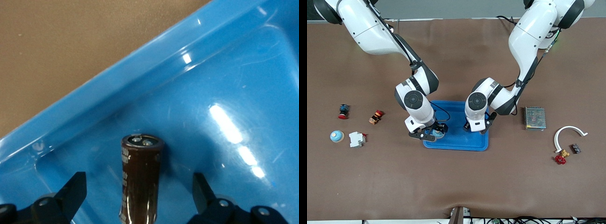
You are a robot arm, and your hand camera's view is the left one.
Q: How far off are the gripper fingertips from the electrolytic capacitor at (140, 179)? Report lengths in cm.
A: around 5.2cm
